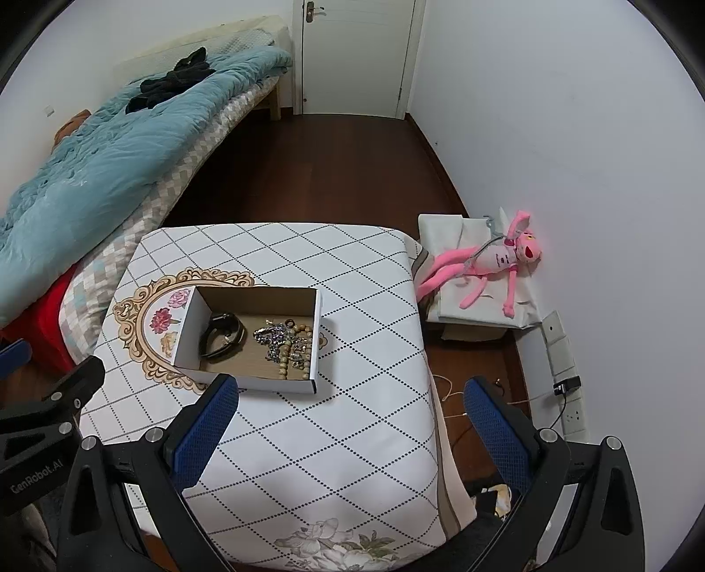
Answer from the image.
In camera coordinates, the point at (135, 193) has a depth of four hundred sixty-eight millimetres.
In camera coordinates, the point at (352, 129) has a depth of one thousand seven hundred forty-four millimetres.
In camera coordinates, the point at (328, 177) has a depth of one thousand three hundred fifty-eight millimetres.
